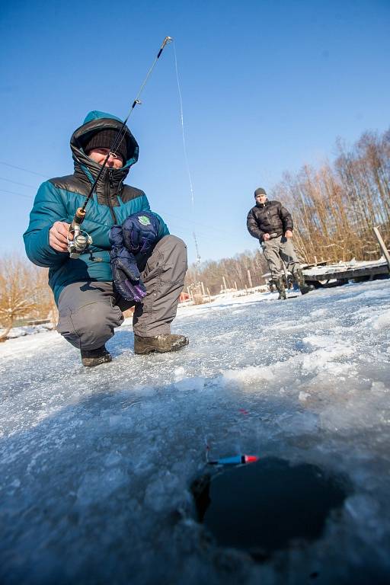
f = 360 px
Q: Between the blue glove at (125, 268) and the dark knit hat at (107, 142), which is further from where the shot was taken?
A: the dark knit hat
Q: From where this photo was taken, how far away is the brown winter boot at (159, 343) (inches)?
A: 61.6 in
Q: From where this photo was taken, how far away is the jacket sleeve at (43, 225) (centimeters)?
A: 146.4 cm
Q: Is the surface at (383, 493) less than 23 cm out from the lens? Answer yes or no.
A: no
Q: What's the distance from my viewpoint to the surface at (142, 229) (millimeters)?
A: 1492 mm
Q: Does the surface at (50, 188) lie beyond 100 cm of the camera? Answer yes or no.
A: yes
